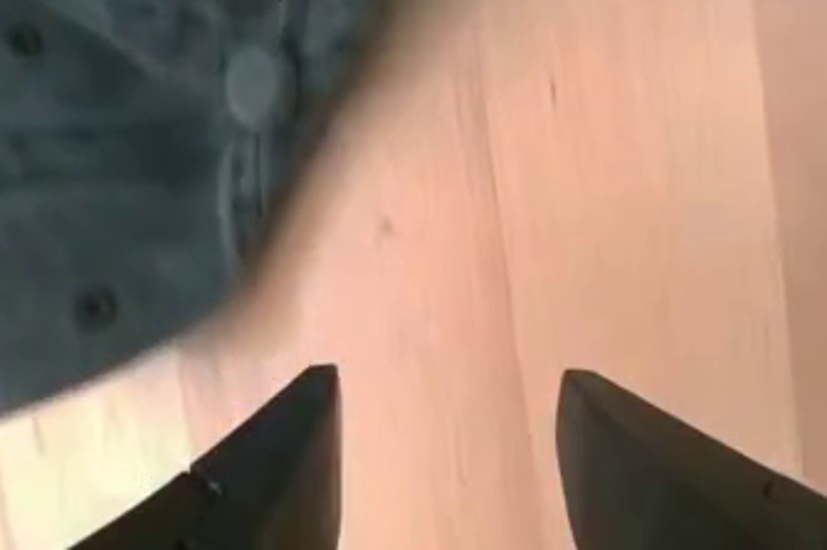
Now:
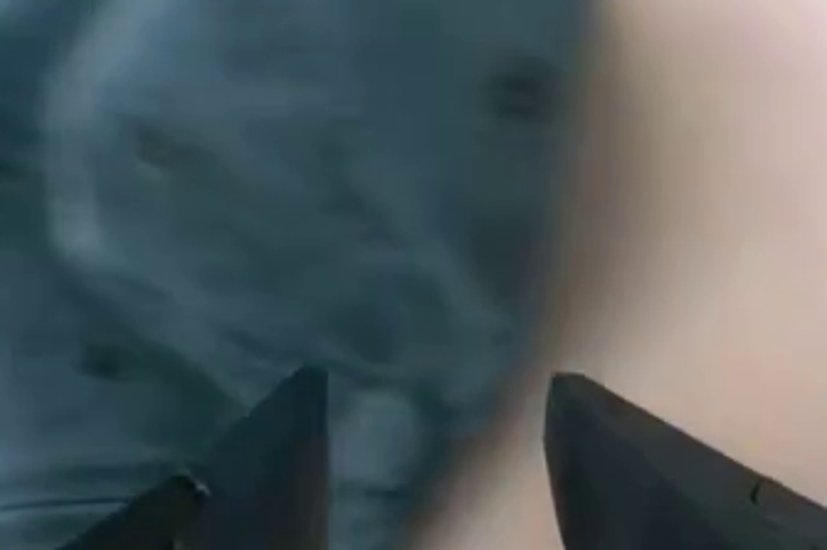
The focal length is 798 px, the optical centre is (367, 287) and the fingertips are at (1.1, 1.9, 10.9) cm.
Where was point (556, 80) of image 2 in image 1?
out of view
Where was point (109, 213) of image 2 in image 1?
out of view
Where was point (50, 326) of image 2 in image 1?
out of view
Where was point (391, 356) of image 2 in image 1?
[253, 11]
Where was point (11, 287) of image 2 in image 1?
out of view
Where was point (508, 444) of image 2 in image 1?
[369, 86]
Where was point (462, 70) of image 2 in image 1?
out of view
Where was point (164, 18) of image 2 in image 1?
out of view
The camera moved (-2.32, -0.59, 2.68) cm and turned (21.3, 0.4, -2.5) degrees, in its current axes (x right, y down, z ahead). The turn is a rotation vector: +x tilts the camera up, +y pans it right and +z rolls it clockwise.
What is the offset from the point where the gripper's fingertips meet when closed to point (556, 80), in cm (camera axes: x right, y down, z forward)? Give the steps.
Same point in image 1: out of view, so can't triangulate
Estimated depth ≈ 13.3 cm
Right of the camera = (x - centre x) * depth / focal length = (556 - 367) * 13.3 / 798 = 3.2 cm
Down from the camera = (y - centre y) * depth / focal length = (80 - 287) * 13.3 / 798 = -3.5 cm
From the fingertips = (right, down, depth) - fingertips = (3.2, -3.5, 13.3) - (1.1, 1.9, 10.9) = (2.1, -5.4, 2.4) cm
Would the fingertips close on that exact spot? no
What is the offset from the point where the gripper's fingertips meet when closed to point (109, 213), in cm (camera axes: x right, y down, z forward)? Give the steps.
Same point in image 1: out of view, so can't triangulate
Estimated depth ≈ 14.4 cm
Right of the camera = (x - centre x) * depth / focal length = (109 - 367) * 14.4 / 798 = -4.7 cm
Down from the camera = (y - centre y) * depth / focal length = (213 - 287) * 14.4 / 798 = -1.3 cm
From the fingertips = (right, down, depth) - fingertips = (-4.7, -1.3, 14.4) - (1.1, 1.9, 10.9) = (-5.8, -3.2, 3.5) cm
Would the fingertips close on that exact spot? no
